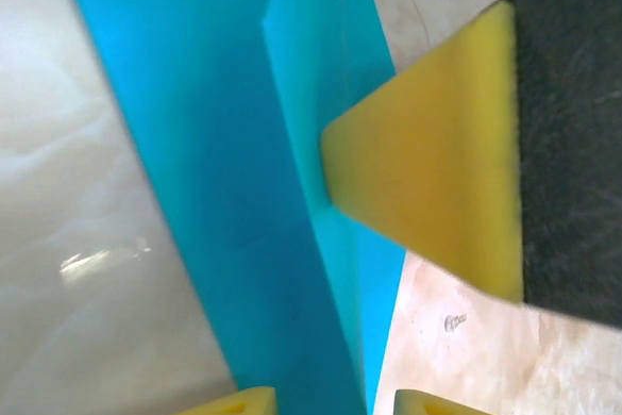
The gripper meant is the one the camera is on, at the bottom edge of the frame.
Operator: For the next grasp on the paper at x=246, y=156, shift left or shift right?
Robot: left
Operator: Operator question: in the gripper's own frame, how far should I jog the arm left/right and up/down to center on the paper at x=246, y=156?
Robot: left by 2.1 cm; up by 5.0 cm
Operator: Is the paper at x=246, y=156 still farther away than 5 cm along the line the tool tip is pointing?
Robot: no
